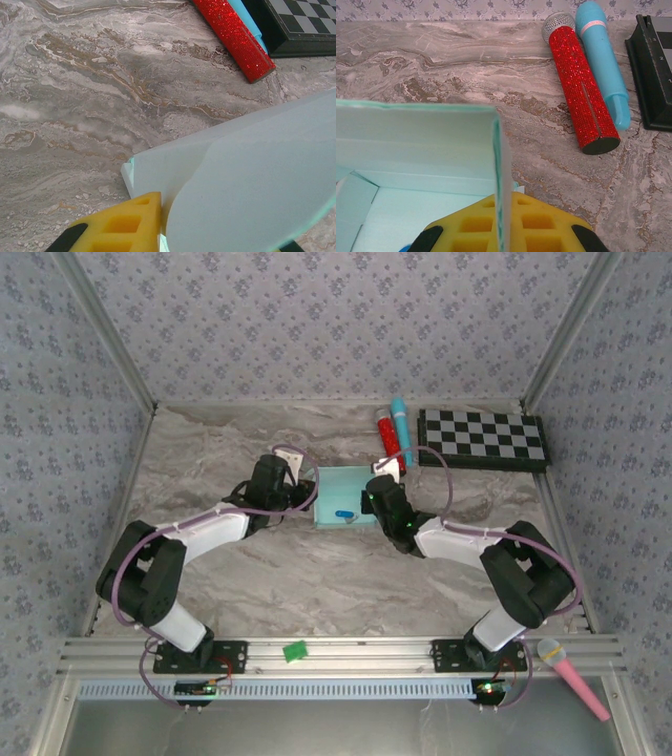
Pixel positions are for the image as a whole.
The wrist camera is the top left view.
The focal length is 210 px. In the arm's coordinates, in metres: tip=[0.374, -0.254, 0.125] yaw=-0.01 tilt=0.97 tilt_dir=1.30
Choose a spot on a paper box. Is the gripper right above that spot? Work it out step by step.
Paper box: at (252, 178)
Spot straight below the gripper: (173, 203)
Error right in the picture ≈ 0.011 m
Error up in the picture ≈ 0.004 m
Picture right, in the arm's axes = (cos(yaw), sin(yaw)) = (cos(-0.01), sin(-0.01)) = (1.000, -0.010)
Picture up, in the arm's axes = (-sin(yaw), cos(yaw)) = (0.010, 1.000)
Move = error right × picture right + error up × picture up = 0.011 × (1.000, -0.010) + 0.004 × (0.010, 1.000) = (0.011, 0.004) m
Target = tip + move = (0.374, -0.254) + (0.011, 0.004) = (0.385, -0.250) m
Distance to move = √(0.011² + 0.004²) = 0.012 m
Lined up (within 0.02 m)? 0.012 < 0.02, so yes
